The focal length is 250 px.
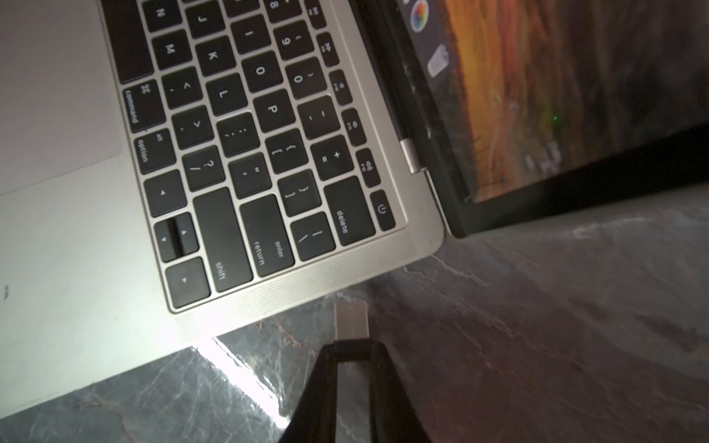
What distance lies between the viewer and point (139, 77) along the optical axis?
119 millimetres

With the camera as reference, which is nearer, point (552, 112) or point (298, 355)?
point (552, 112)

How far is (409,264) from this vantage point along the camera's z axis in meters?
0.121

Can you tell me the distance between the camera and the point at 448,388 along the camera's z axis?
11.6cm

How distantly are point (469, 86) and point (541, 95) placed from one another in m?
0.023

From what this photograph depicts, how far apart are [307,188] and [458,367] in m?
0.105

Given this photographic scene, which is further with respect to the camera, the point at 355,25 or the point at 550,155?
the point at 355,25

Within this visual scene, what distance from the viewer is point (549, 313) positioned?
11.9 centimetres

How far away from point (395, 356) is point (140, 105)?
164 mm

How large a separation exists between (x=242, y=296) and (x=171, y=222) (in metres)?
0.045

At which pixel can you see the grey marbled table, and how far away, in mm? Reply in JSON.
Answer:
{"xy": [537, 345], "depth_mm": 118}

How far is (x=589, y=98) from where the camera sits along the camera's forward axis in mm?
61

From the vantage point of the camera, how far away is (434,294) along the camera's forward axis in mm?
120

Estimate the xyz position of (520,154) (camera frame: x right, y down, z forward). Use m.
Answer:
(0.053, -0.018, 0.078)

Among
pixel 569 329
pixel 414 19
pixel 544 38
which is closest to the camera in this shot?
pixel 544 38

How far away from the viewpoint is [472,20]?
0.263 feet

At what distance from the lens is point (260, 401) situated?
115mm

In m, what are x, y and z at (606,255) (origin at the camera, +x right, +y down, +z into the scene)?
(0.127, 0.018, 0.122)

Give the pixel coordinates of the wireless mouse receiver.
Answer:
(350, 320)
